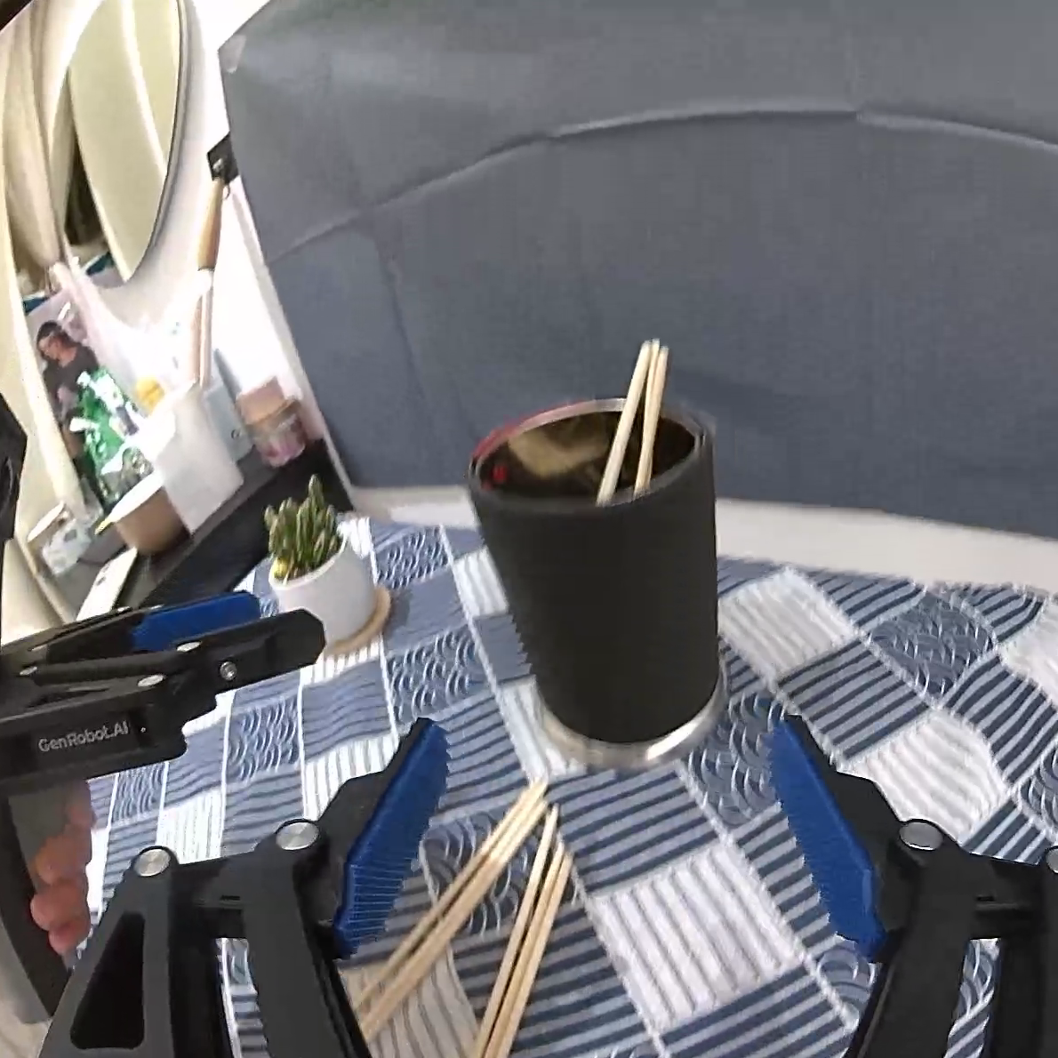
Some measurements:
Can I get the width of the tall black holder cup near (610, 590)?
94 mm.
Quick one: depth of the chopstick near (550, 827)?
261 mm.
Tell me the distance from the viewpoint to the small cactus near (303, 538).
354 mm.
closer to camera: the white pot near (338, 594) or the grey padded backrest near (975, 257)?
The grey padded backrest.
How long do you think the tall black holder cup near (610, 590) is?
193 mm.
